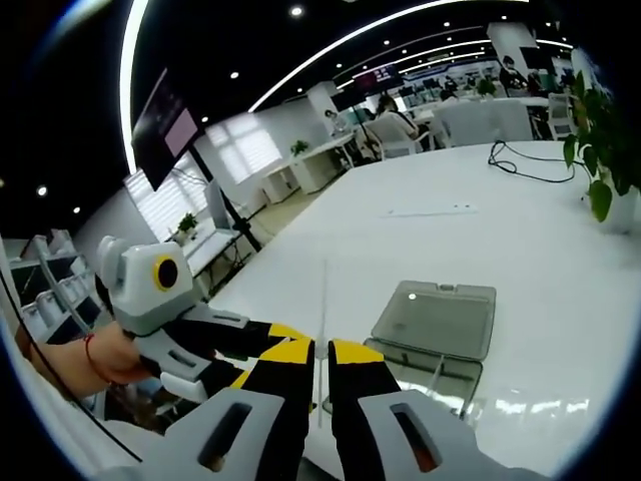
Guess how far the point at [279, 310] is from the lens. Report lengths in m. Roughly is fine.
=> about 0.5 metres
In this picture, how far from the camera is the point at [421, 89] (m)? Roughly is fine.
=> about 4.7 metres
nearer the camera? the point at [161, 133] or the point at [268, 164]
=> the point at [161, 133]
